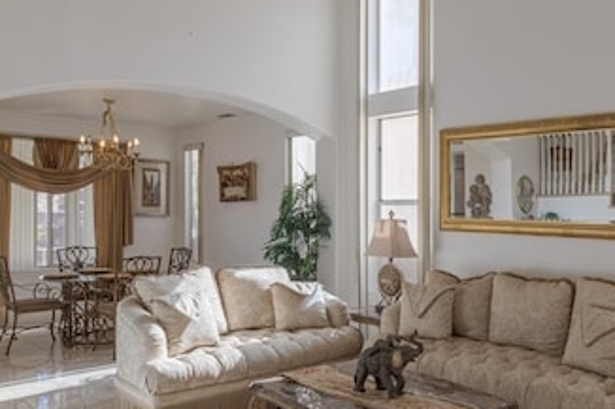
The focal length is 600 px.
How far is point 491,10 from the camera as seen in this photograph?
471 centimetres

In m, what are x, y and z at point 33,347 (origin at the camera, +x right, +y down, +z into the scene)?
(-2.91, 1.57, 7.12)

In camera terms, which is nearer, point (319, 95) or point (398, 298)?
point (398, 298)

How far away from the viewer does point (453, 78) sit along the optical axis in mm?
5029

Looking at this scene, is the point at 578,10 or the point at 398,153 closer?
the point at 578,10

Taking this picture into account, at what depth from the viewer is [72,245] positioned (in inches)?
379

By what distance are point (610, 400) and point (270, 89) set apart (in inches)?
158

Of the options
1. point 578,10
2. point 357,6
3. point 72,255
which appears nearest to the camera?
point 578,10

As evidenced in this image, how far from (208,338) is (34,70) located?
2.30 m

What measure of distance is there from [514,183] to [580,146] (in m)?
0.64

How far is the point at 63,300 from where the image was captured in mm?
7100

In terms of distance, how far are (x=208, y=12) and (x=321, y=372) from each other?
3.39 m

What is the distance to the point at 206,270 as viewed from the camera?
16.9ft

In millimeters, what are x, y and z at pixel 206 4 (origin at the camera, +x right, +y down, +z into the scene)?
(-831, -1732, 5415)

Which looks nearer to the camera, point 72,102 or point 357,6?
point 357,6

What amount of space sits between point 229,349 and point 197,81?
233 centimetres

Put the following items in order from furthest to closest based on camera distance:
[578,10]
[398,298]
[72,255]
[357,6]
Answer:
[72,255]
[357,6]
[398,298]
[578,10]

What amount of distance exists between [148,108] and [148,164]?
1.72 meters

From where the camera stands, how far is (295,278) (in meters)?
6.43

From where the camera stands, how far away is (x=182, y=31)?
5291mm

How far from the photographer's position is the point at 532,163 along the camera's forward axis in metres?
4.40

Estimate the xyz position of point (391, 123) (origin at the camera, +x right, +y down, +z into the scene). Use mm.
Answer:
(845, -796, 5807)

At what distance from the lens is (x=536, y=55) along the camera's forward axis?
172 inches
